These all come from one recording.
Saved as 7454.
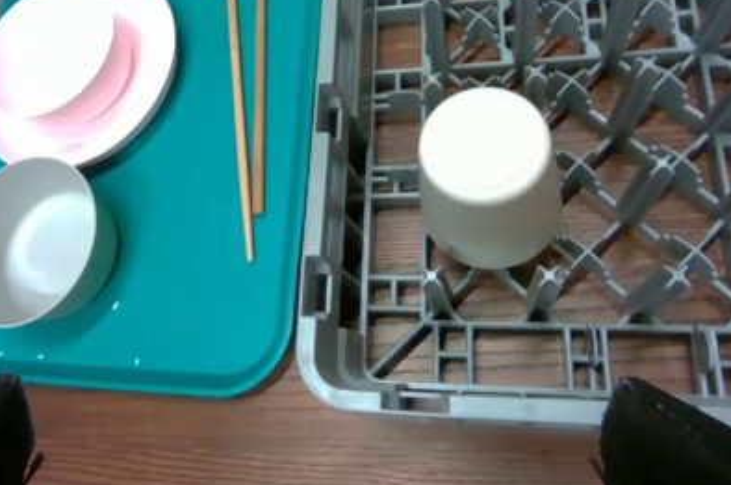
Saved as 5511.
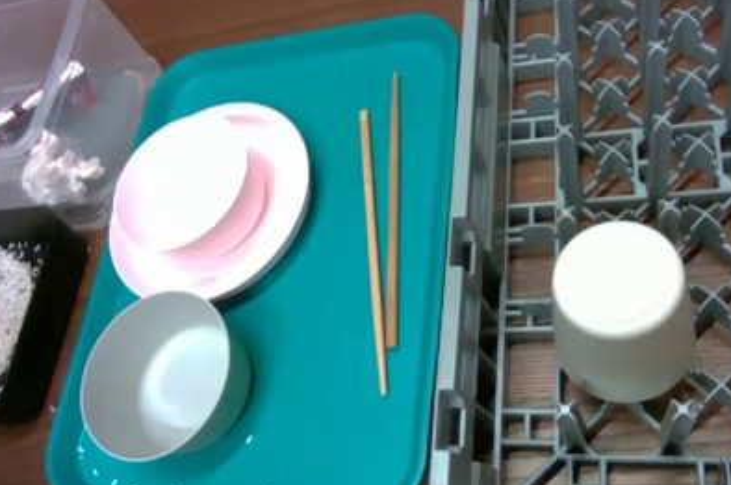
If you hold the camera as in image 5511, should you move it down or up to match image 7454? down
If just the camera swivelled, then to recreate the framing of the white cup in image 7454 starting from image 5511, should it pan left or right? right
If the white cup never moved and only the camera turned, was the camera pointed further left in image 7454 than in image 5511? no
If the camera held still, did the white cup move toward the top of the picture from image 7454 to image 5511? no
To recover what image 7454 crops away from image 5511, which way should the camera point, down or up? up
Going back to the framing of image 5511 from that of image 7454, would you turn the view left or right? left
